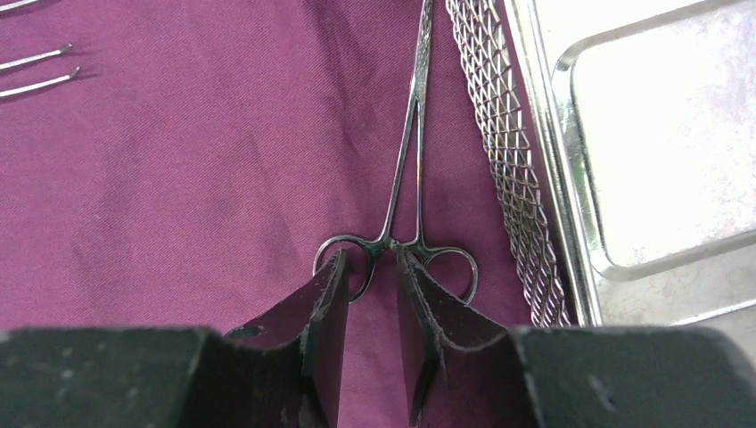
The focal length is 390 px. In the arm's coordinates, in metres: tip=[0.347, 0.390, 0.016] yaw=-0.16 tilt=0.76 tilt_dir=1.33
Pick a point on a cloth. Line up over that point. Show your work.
Cloth: pixel (203, 158)
Going straight down, the gripper lands at: (371, 257)
Error right in the image ≈ -0.062 m
Error up in the image ≈ 0.039 m
Image right, in the arm's axes = (cos(yaw), sin(yaw)) = (cos(-0.16), sin(-0.16)) = (0.987, -0.159)
Image up, in the arm's axes = (-sin(yaw), cos(yaw)) = (0.159, 0.987)
Move = error right * image right + error up * image up = -0.062 * (0.987, -0.159) + 0.039 * (0.159, 0.987) = (-0.055, 0.048) m
Goal = tip + move = (0.347, 0.390) + (-0.055, 0.048) = (0.292, 0.438) m
Distance to move = sqrt((-0.055)^2 + 0.048^2) = 0.073 m
Lined up before the move (within 0.02 m)? 0.073 >= 0.02, so no
